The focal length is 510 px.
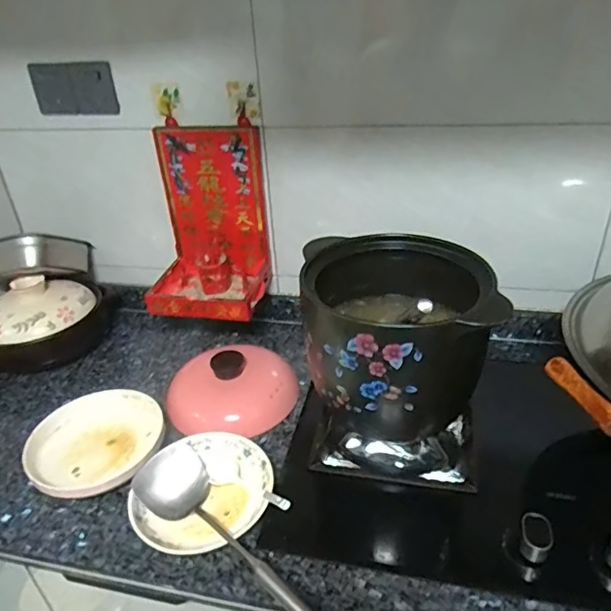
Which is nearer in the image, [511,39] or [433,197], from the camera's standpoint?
[433,197]

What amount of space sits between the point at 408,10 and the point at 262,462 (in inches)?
63.85

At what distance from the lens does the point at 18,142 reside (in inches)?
41.82

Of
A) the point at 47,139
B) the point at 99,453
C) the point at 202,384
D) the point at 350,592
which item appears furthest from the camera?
the point at 47,139

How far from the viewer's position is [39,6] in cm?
115.5

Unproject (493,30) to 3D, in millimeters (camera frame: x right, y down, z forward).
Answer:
(650, -951, 1752)

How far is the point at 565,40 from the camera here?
1.745 metres

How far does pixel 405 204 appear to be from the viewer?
100.0cm

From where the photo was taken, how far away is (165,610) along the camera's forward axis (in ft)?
4.206

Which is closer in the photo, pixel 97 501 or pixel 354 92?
pixel 97 501

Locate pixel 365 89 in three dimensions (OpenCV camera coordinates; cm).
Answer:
(22.0, -79.6, 186.4)

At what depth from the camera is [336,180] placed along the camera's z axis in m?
1.013

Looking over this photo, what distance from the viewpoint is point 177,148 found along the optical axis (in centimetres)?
95.6

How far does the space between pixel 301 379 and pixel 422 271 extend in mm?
318

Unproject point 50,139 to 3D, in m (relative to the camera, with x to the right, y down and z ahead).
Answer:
(-0.536, -0.350, 1.064)

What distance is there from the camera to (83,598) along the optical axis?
1270 millimetres

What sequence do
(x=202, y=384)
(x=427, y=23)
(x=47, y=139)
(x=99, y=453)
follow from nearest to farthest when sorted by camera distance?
(x=99, y=453) < (x=202, y=384) < (x=47, y=139) < (x=427, y=23)

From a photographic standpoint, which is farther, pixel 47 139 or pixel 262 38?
pixel 47 139

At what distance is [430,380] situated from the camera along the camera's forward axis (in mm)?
644

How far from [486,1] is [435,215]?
1.165 metres

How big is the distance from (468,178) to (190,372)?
2.041ft

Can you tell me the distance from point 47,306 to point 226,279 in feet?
1.170

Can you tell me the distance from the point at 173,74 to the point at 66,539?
0.776 m
